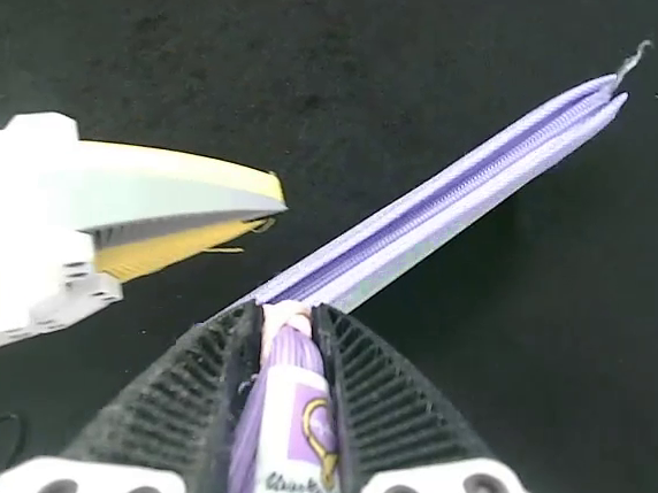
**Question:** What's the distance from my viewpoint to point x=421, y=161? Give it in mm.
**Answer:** 295 mm

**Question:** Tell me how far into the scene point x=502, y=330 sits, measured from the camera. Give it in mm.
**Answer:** 296 mm

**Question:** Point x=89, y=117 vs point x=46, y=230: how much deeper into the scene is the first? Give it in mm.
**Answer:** 153 mm

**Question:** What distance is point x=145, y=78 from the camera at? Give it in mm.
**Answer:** 289 mm

